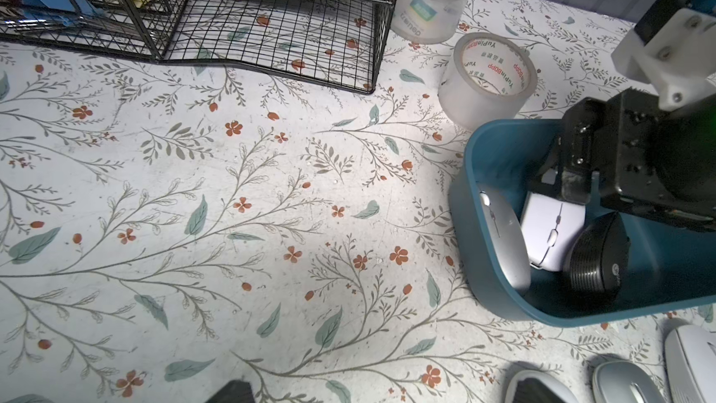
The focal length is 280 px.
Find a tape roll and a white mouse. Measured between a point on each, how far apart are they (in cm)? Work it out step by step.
Tape roll: at (488, 56), depth: about 32.7 cm
White mouse: at (703, 363), depth: about 24.0 cm
Offset across the image: about 33.7 cm
Depth offset = 32.7 - 24.0 = 8.7 cm
Distance = sqrt(offset across the image^2 + depth offset^2) = sqrt(33.7^2 + 8.7^2) = 34.8 cm
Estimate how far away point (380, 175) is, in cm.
27.9
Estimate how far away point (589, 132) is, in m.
0.194
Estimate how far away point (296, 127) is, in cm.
28.2
